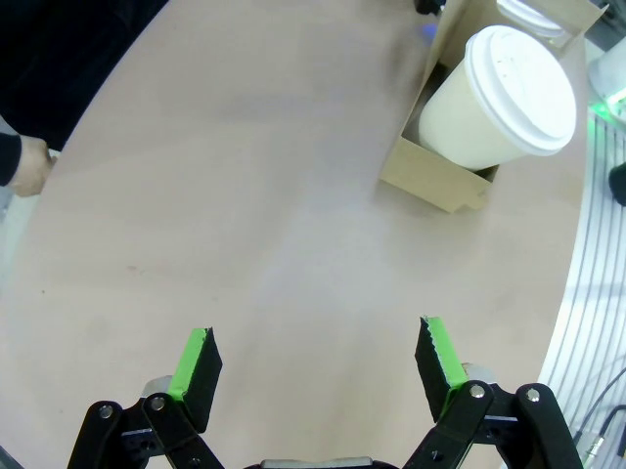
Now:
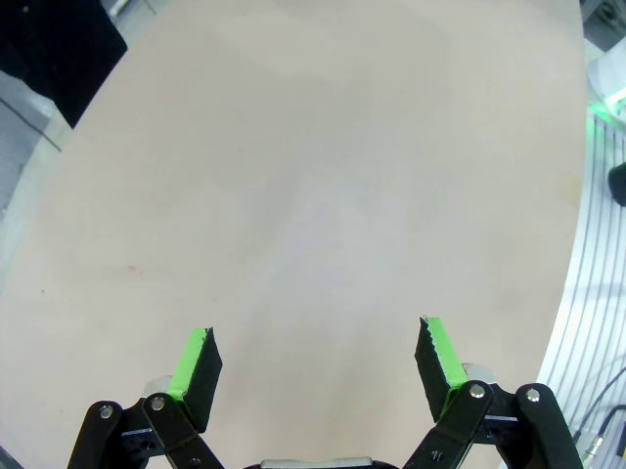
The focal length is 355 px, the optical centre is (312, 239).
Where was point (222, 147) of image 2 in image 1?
[222, 147]
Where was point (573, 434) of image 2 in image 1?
[574, 434]
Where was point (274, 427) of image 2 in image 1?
[274, 427]
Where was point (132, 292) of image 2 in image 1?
[132, 292]
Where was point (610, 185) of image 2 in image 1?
[611, 184]
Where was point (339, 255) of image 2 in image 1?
[339, 255]
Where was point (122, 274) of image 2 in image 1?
[122, 274]
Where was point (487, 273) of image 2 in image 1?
[487, 273]
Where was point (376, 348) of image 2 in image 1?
[376, 348]
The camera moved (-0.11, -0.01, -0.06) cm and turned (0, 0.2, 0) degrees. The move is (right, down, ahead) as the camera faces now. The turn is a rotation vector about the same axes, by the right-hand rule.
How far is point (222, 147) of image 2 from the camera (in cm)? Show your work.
In image 1: (222, 147)
Lens distortion: small
With the camera's turn undone = (222, 147) rotated by (0, -0.2, 0) degrees = (221, 147)
Shift in x = 221 - 222 = -1 px, too small to triangulate
Estimated depth: about 35.6 cm
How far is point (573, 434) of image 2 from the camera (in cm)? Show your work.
In image 1: (574, 434)
Lens distortion: too large to triangulate
Estimated depth: about 41.1 cm
